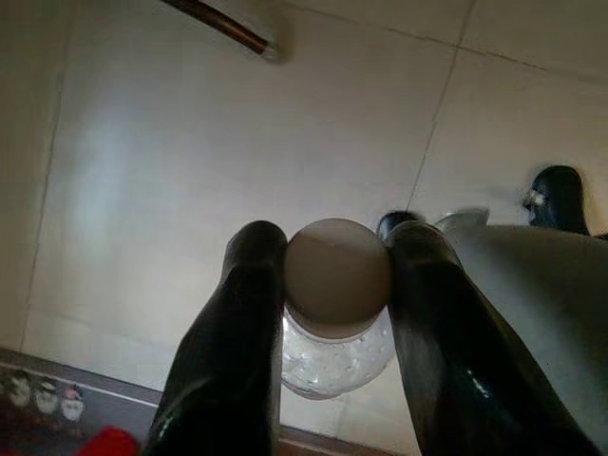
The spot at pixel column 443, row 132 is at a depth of 56.7 centimetres.
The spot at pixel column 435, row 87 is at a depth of 56.1 centimetres.
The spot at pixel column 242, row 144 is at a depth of 60.4 centimetres.
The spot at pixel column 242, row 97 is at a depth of 59.1 centimetres.
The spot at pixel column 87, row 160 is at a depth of 64.0 centimetres.
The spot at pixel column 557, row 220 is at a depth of 51.3 centimetres.
